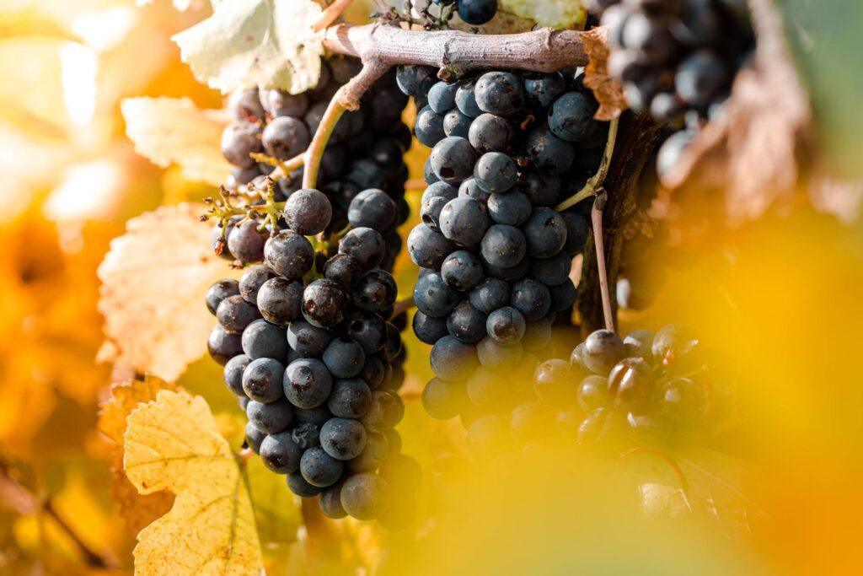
<question>Give me the direct distance from the blue grape @ (549, 151) to the yellow leaf @ (158, 291). Report lengths in centimetres.</question>
<answer>16.1 centimetres</answer>
<question>Q: distance between the grape stem @ (458, 46) and the thin stalk @ (601, 257), in centimetres?</question>
<answer>6.9 centimetres</answer>
<question>Give an estimate of the distance between the grape bunch hanging @ (317, 296) and point (2, 246). Report lengths in centimetres.</question>
<answer>22.0 centimetres</answer>
<question>Could you estimate how far the yellow leaf @ (158, 291) is from the camera, in centimetres?</question>
<answer>37.6 centimetres</answer>
<question>Range to the grape bunch hanging @ (317, 296), in centimetres?</question>
<answer>29.4 centimetres</answer>
<question>Camera-to-point (2, 246) range, in centimetres?</question>
<answer>45.4 centimetres</answer>
